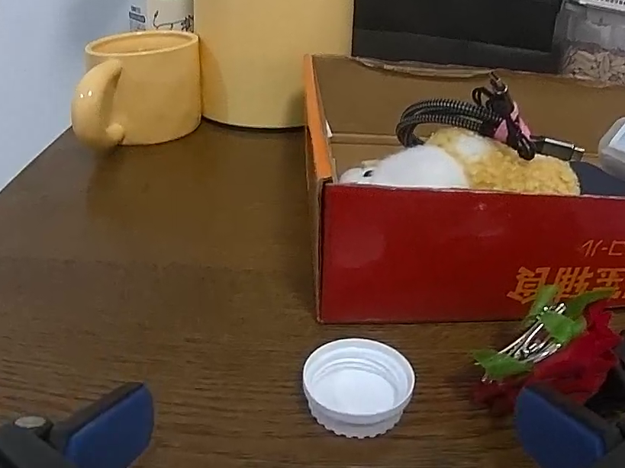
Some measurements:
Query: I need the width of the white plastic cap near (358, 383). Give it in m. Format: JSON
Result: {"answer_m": 0.040}
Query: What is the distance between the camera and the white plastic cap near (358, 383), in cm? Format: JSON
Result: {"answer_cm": 20.6}
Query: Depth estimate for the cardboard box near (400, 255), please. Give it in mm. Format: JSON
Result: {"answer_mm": 236}
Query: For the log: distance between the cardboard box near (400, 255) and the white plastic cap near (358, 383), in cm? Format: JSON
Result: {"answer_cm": 5.9}
